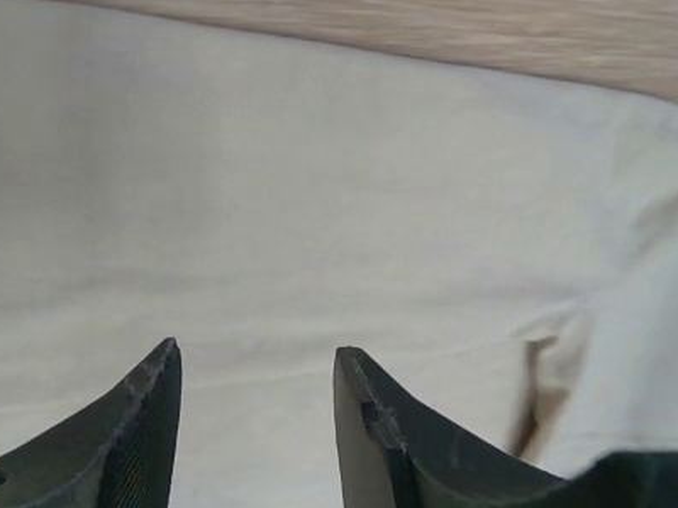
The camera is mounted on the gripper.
**Question:** How much is the distance from the spot at pixel (88, 214) to the spot at pixel (644, 200) (inches)?
**Answer:** 10.4 in

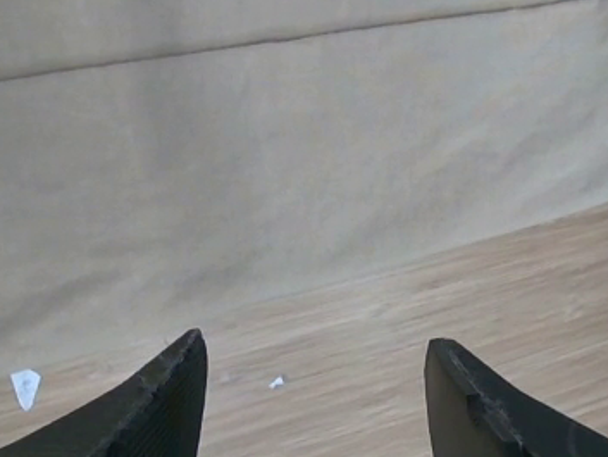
**Question:** How much is the distance from the spot at pixel (97, 31) to the spot at pixel (99, 454) (inches)?
**Answer:** 6.5 in

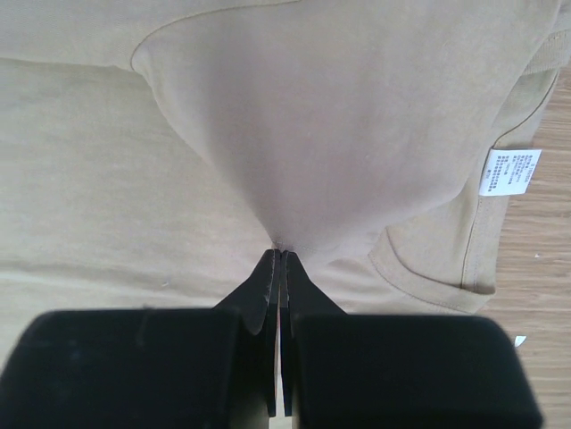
**Question:** How much is the distance from the spot at pixel (140, 41) to the spot at pixel (21, 242) (inches)?
**Answer:** 6.0 in

